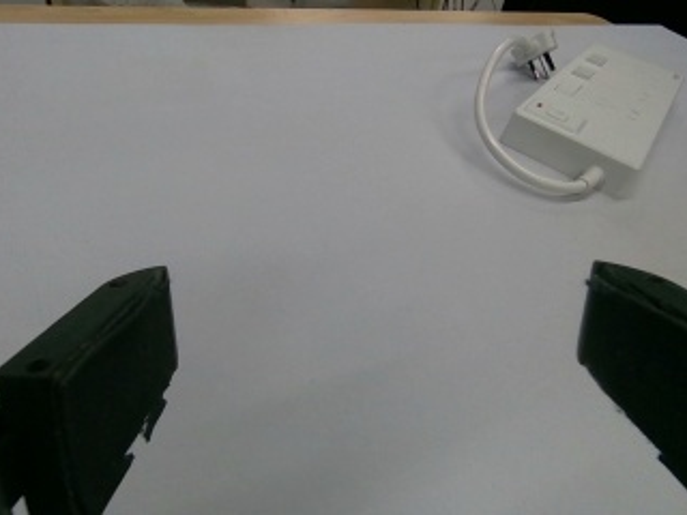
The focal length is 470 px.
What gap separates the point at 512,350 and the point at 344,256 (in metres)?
0.09

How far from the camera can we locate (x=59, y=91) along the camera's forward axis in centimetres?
28.3

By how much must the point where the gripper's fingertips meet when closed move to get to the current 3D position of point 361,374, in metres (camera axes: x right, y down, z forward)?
(0.001, 0.038, 0.069)

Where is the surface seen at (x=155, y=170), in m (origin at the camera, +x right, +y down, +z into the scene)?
(-0.101, -0.047, 0.246)

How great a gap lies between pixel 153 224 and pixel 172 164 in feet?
0.16

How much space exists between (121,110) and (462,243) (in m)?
0.22

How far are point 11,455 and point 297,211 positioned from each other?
0.633 feet

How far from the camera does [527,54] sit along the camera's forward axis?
40.4 cm

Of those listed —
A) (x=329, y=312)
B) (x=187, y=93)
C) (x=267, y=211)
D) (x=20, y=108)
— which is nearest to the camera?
(x=329, y=312)

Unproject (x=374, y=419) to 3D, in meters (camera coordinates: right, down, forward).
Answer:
(0.011, 0.059, 0.171)

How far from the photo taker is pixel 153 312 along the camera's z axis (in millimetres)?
80

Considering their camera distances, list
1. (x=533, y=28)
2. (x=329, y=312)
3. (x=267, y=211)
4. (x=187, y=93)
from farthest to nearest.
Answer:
(x=533, y=28)
(x=187, y=93)
(x=267, y=211)
(x=329, y=312)

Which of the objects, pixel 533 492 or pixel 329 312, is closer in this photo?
pixel 533 492

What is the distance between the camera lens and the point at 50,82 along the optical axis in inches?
11.36

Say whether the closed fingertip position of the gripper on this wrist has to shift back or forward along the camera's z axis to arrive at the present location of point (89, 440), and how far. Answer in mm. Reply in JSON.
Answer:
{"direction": "back", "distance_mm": 51}

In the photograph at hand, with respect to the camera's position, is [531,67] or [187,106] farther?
[531,67]

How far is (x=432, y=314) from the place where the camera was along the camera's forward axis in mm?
210

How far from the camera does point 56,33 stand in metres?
0.33

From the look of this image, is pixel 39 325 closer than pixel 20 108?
Yes

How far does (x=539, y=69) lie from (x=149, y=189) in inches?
13.89

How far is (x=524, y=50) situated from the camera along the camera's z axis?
0.40 meters

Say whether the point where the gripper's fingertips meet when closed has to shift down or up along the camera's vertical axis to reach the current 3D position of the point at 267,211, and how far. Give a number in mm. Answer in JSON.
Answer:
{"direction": "up", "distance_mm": 31}

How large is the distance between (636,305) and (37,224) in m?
0.23

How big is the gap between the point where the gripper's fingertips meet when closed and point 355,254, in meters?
0.12

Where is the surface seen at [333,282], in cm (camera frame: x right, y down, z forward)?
(-0.5, 1.1, 21.4)

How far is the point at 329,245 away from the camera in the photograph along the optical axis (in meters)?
0.23

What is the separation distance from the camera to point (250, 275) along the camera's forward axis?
0.21 meters
